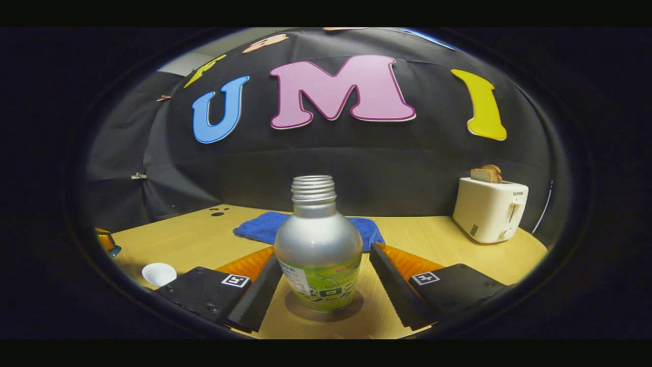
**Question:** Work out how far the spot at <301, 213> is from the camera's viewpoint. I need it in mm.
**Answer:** 109 millimeters.

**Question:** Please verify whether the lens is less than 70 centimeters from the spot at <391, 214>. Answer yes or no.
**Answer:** Yes.

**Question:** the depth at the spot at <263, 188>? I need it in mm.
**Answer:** 519 millimeters.

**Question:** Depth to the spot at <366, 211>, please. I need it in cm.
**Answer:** 47.6 centimeters.

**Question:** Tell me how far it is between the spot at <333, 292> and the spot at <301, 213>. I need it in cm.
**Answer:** 8.2 centimeters.

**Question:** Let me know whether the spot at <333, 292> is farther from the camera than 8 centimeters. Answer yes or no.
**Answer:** Yes.

